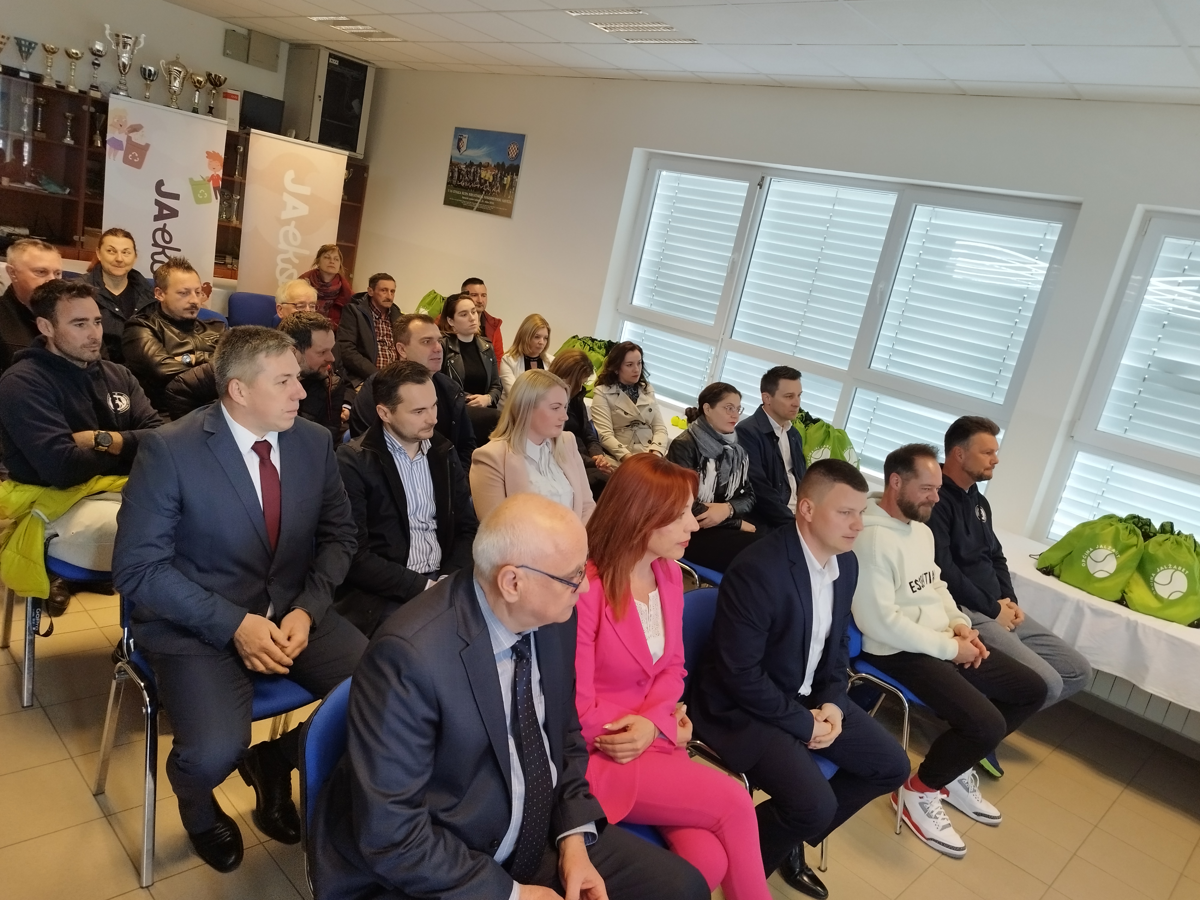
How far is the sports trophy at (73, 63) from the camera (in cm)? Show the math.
Edges: (74, 48), (67, 90)
True size ~ 34.0 cm
Size in pixels = sqrt((74 - 67)**2 + (90 - 48)**2) = 43 px
Focal length ~ 870 px
Depth = focal length * true size / size in pixels = 870 * 34.0 / 43 = 687.9 cm
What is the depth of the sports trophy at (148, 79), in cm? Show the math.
Edges: (147, 64), (147, 101)
True size ~ 30.6 cm
Size in pixels = 101 - 64 = 37 px
Depth = focal length * true size / size in pixels = 870 * 30.6 / 37 = 719.5 cm
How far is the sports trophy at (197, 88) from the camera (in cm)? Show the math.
Edges: (195, 72), (198, 113)
True size ~ 36.5 cm
Size in pixels = sqrt((198 - 195)**2 + (113 - 72)**2) = 41 px
Depth = focal length * true size / size in pixels = 870 * 36.5 / 41 = 774.5 cm
